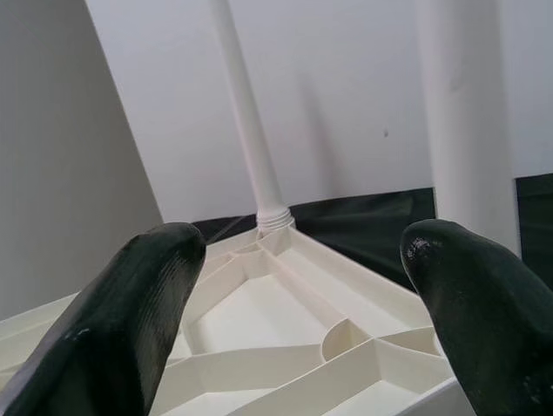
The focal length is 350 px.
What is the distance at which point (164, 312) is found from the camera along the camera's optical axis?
7.2 centimetres

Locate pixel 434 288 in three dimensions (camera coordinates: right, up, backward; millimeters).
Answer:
(38, -20, -86)

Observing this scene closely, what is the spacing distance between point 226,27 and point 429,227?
1.436 ft

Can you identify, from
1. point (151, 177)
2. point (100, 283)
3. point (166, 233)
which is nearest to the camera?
point (100, 283)

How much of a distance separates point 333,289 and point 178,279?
28.8cm

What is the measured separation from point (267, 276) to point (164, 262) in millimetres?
358

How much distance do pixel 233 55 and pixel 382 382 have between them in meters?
0.404

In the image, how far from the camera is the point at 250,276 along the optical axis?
1.409 ft

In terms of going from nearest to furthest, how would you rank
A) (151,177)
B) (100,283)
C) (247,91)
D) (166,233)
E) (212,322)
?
(100,283) < (166,233) < (212,322) < (247,91) < (151,177)

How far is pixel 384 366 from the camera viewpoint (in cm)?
21.3

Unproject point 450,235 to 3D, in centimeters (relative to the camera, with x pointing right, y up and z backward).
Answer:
(4.1, -0.7, -8.2)

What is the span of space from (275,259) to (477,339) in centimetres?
36.4

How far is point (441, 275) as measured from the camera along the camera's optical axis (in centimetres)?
8.3

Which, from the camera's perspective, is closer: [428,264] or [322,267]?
[428,264]

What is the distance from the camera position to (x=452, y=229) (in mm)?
85

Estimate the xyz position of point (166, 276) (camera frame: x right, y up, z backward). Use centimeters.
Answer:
(-2.3, -1.4, -7.4)

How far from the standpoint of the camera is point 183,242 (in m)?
0.084

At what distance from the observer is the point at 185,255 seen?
0.084 m

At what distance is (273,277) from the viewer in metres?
0.414

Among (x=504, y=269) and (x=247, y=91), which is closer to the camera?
(x=504, y=269)

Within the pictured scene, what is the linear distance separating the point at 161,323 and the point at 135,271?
0.012 meters

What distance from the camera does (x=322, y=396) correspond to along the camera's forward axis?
20.1cm

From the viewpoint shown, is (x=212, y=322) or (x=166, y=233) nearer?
(x=166, y=233)
